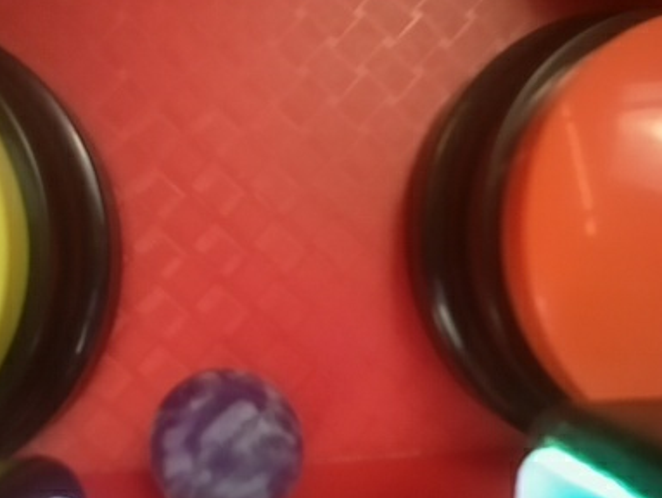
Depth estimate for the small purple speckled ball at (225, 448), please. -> 8.5 centimetres
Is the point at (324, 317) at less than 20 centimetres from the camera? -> Yes
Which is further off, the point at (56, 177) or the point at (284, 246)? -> The point at (284, 246)
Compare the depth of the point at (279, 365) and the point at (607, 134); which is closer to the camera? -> The point at (607, 134)
